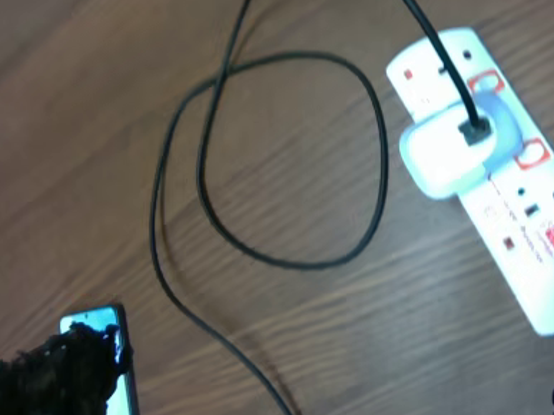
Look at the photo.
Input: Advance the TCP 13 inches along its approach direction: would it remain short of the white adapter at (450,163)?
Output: no
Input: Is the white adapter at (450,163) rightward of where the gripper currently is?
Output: yes
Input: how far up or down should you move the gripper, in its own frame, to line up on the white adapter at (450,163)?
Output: 1.3 inches down
